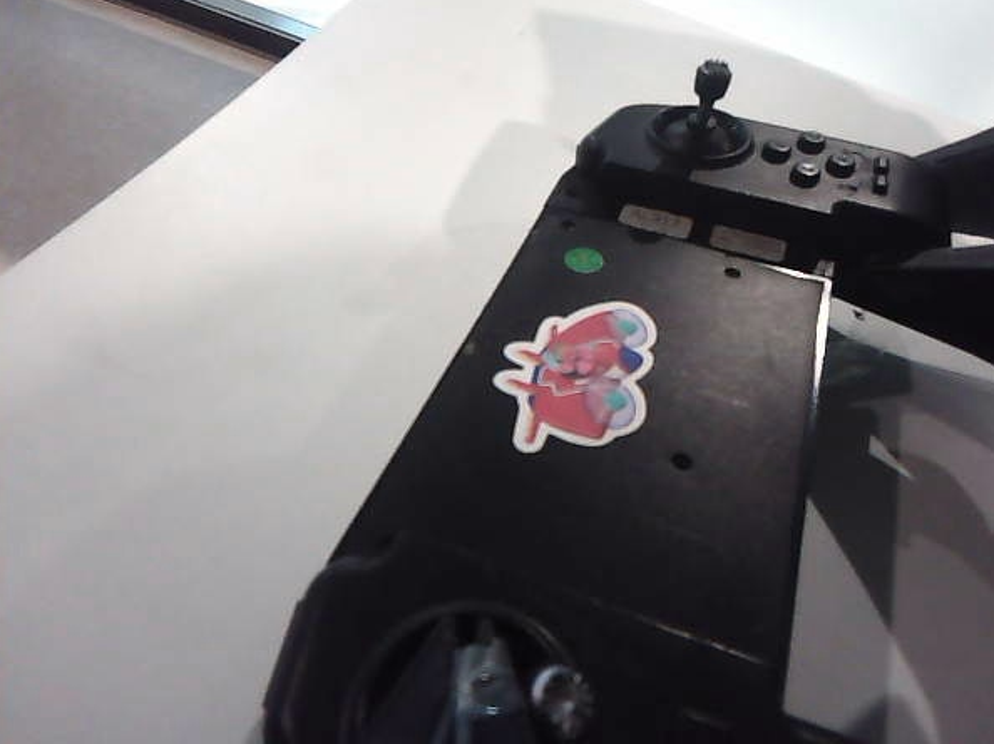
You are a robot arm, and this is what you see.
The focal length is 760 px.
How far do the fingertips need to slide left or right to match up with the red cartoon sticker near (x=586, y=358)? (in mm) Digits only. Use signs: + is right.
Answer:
+20
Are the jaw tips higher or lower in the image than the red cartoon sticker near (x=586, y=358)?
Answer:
lower
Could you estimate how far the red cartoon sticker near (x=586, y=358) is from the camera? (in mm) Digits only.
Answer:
171
